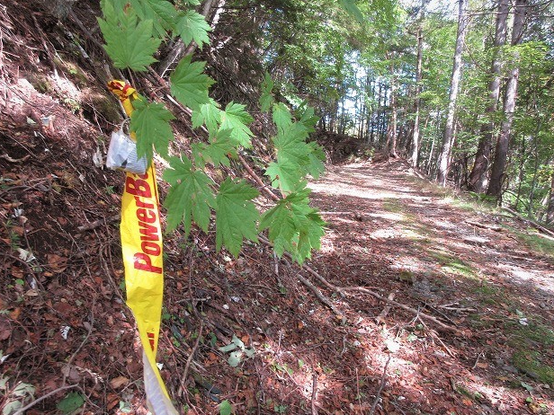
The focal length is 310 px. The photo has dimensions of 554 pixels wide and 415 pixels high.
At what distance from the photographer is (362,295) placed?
4214 mm

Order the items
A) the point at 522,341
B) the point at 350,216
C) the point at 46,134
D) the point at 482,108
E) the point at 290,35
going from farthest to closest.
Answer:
1. the point at 482,108
2. the point at 290,35
3. the point at 350,216
4. the point at 522,341
5. the point at 46,134

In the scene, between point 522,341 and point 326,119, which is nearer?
point 522,341

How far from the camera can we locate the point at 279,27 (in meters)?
8.28

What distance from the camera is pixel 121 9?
1.16 metres

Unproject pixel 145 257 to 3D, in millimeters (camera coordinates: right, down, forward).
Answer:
(-576, 218, 1361)

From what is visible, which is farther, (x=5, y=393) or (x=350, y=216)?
(x=350, y=216)

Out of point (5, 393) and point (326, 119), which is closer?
point (5, 393)

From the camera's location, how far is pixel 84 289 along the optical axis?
202 centimetres

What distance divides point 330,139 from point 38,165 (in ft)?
108

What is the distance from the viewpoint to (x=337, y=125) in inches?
1793

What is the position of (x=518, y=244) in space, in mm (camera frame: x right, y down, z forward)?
(5605, 866, 7256)

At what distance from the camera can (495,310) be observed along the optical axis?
14.1 ft

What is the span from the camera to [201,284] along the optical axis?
2.83m

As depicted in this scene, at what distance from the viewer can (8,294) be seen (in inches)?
67.2

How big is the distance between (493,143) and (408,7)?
52.8 ft

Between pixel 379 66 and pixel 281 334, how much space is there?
22.7 meters

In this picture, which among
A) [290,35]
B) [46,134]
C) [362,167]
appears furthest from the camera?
[362,167]

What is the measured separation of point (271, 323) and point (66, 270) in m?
1.80

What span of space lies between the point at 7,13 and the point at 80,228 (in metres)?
2.33

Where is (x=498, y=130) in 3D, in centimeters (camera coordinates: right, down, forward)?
(872, -303, 1227)

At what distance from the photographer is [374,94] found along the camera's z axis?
35553mm

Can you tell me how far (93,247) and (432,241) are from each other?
6.51 m
